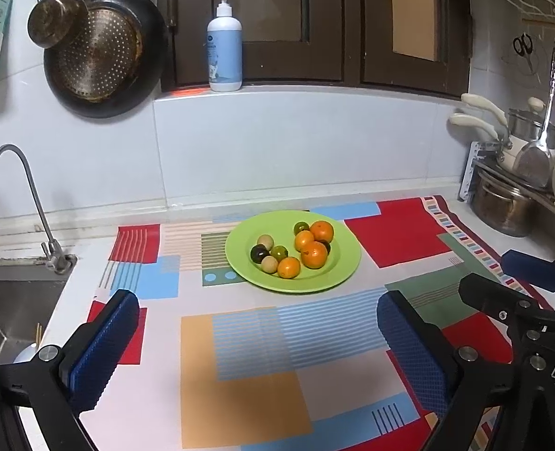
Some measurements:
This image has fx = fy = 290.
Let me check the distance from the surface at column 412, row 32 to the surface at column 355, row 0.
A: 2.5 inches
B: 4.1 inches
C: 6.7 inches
C

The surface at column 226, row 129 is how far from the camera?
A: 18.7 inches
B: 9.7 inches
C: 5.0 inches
A

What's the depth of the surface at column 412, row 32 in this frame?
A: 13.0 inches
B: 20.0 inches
B

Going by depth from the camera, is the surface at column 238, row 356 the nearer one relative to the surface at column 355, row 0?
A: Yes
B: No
A

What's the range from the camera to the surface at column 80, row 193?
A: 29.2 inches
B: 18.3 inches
B

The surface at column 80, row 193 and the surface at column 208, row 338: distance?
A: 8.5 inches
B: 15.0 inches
B

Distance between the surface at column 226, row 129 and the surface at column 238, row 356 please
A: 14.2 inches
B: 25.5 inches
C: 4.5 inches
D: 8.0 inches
A

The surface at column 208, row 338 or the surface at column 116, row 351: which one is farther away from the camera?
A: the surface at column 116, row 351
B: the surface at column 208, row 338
B

